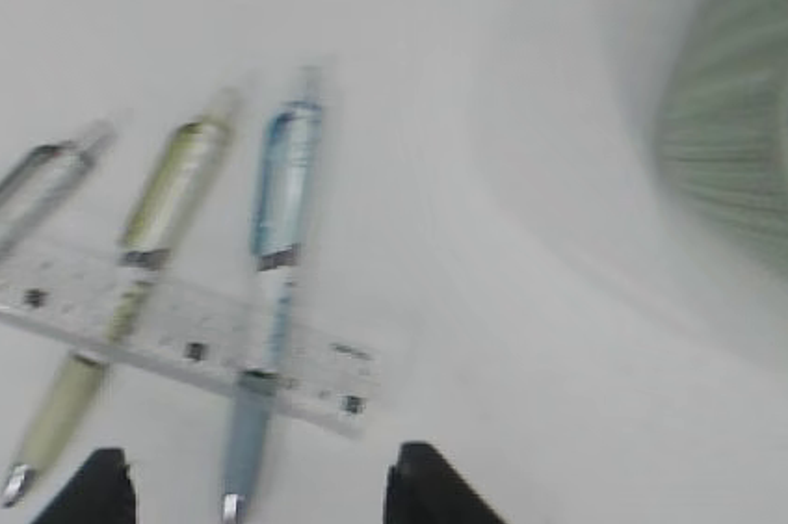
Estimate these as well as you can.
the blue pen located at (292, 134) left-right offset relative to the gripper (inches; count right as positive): 0.5
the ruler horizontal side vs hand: left
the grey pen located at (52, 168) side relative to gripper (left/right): left
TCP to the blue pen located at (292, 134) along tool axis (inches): 6.7
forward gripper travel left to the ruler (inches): 6.3
